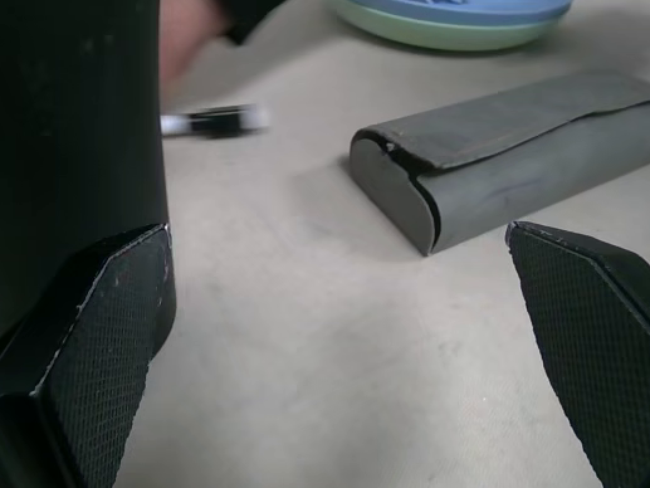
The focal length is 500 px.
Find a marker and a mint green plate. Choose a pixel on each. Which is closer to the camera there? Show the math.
Marker: at (230, 121), depth: about 22.6 cm
Mint green plate: at (451, 38), depth: about 28.9 cm
Depths: 22.6 < 28.9
Closer: marker
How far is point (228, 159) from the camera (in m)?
0.210
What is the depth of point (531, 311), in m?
0.095
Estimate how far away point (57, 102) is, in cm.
7.5
